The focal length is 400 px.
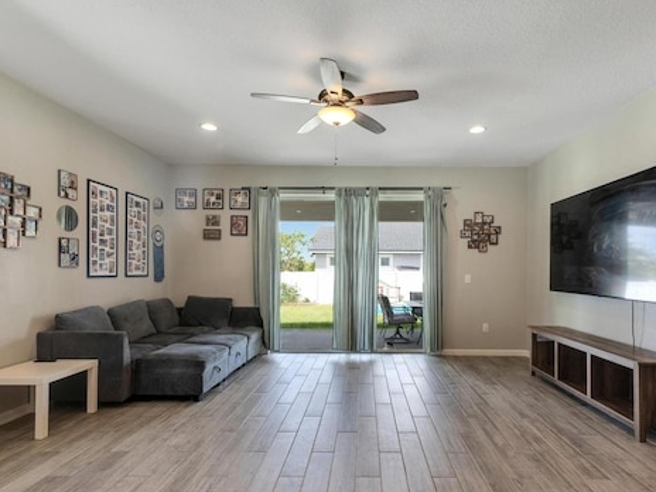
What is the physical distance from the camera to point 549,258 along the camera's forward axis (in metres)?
4.83

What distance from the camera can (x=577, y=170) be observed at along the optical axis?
424cm

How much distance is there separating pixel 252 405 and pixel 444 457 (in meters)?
1.82

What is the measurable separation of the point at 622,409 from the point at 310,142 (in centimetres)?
396

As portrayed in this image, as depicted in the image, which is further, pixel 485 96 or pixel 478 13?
pixel 485 96

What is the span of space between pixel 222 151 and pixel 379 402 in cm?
360

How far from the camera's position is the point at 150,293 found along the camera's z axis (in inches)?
215

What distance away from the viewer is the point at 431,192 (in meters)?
5.67

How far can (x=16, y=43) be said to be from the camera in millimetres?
2893

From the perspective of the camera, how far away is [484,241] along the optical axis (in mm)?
5642

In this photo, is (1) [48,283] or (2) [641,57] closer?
(2) [641,57]

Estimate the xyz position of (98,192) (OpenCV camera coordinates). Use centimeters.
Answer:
(-240, -55, 449)

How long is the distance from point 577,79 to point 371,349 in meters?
4.03

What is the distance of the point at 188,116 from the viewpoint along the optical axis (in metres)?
4.08

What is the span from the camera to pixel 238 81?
128 inches

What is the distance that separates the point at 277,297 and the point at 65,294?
2.48 metres

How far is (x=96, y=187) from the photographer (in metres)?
4.47

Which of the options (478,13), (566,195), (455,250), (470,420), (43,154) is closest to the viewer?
(478,13)

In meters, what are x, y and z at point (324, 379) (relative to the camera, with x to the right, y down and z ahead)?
(-0.02, 1.48, 4.38)

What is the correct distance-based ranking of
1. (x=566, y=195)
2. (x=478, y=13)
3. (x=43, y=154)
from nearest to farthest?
(x=478, y=13) < (x=43, y=154) < (x=566, y=195)

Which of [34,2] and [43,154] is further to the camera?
[43,154]

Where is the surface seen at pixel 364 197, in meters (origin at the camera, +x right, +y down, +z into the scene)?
(0.54, -0.69, 5.75)

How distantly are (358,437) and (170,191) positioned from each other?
4539mm
